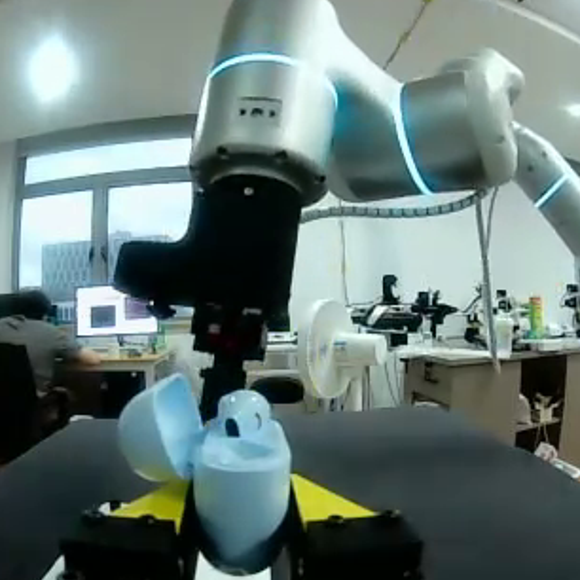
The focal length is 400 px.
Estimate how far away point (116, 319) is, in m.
2.304
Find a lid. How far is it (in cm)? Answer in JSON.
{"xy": [160, 425], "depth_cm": 10.0}
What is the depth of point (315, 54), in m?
0.220
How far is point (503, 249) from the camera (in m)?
2.657
